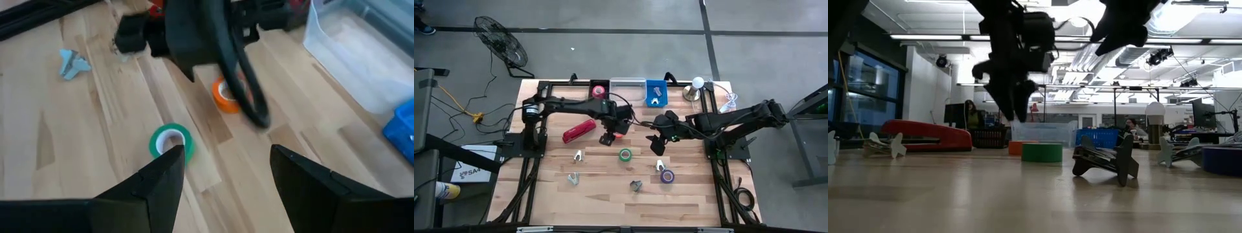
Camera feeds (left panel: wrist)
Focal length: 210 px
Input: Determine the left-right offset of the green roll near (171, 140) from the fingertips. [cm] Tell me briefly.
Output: About 7.4 cm left, I think.
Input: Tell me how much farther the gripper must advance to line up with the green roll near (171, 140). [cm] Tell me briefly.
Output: Close to 19.9 cm.
